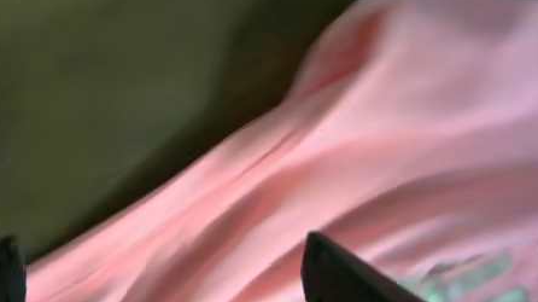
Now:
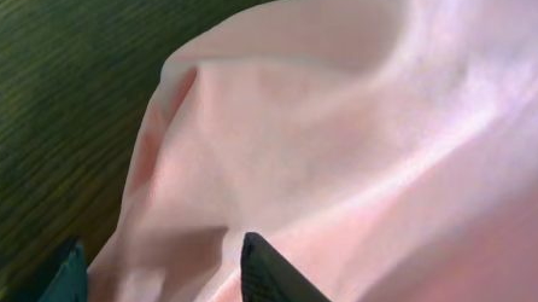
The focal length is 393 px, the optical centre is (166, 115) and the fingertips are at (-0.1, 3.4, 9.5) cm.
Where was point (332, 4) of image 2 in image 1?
[479, 2]
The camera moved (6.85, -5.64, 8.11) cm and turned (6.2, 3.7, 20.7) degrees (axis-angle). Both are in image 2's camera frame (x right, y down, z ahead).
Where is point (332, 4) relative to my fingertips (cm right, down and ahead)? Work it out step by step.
Same point in image 1: (479, 2)
Lens distortion: too large to triangulate
Depth by eye ≈ 15.9 cm
Right of the camera = (x - centre x) · depth / focal length = (332 - 166) · 15.9 / 393 = 6.7 cm
Down from the camera = (y - centre y) · depth / focal length = (4 - 115) · 15.9 / 393 = -4.5 cm
From the fingertips = (right, down, depth) - fingertips = (6.7, -4.5, 15.9) - (-0.1, 3.4, 9.5) = (6.8, -7.9, 6.4) cm
Between the fingers? no
